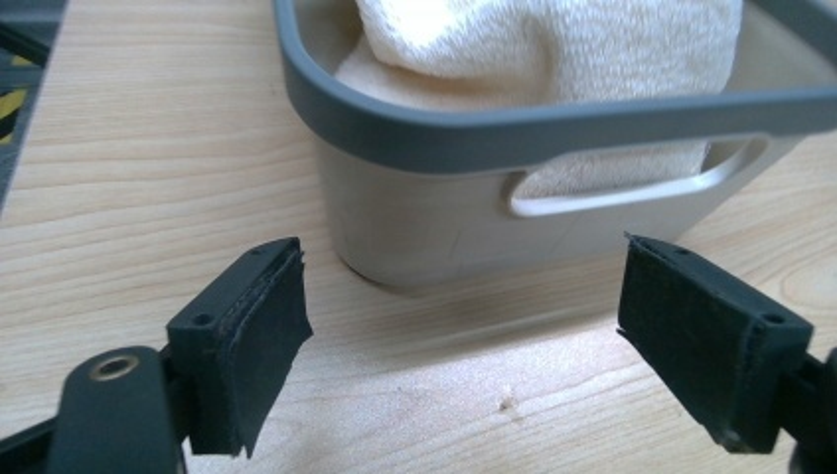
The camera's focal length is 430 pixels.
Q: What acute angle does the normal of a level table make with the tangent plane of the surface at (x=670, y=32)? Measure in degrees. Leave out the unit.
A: 33
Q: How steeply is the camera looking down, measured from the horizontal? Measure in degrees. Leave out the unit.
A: 54
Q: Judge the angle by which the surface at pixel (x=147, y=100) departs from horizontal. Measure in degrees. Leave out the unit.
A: 0
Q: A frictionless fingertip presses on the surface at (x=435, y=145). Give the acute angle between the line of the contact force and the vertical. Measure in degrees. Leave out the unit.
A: 84
